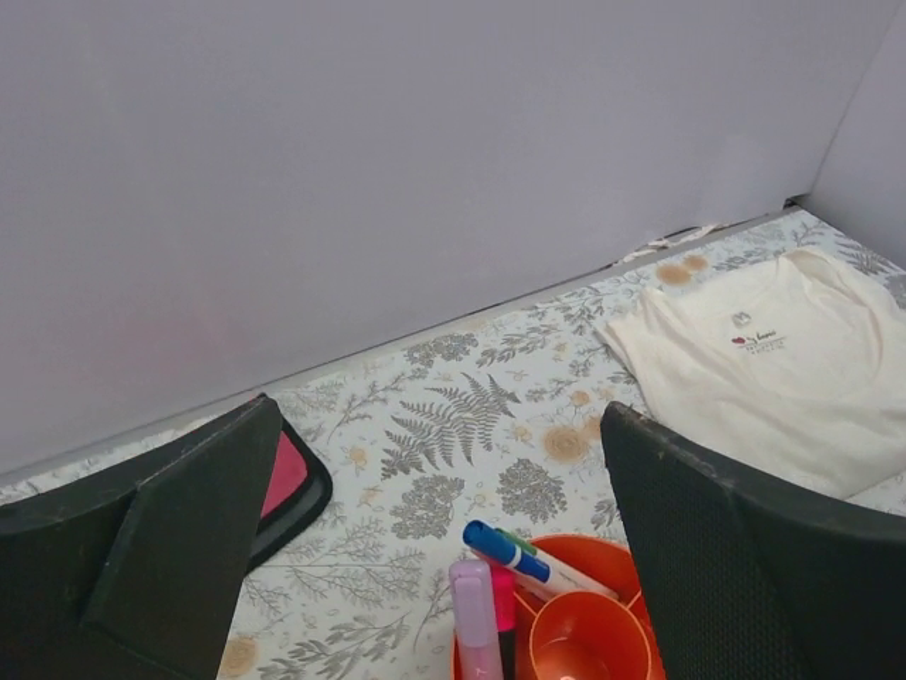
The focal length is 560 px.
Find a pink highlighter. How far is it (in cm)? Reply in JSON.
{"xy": [470, 574], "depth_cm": 30.6}
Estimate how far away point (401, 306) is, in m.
0.61
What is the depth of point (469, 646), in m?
0.31
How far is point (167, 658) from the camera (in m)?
0.09
